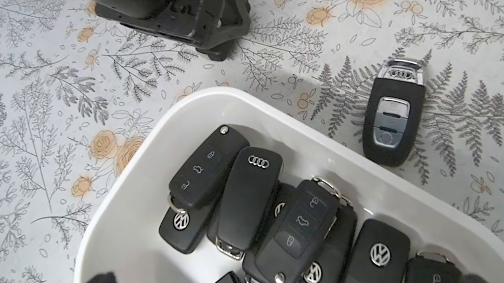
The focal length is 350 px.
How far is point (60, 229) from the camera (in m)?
0.313
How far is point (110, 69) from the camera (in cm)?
37.5
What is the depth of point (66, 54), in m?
0.403
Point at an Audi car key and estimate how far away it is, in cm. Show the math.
Position in the image: (392, 119)
Edge pixels: (367, 105), (420, 117)
Apparent size = √((420 − 367)² + (117 − 105)²) = 54 px
True size ≈ 3.9 cm
Depth = focal length × true size / apparent size = 350 × 3.9 / 54 = 25.3 cm
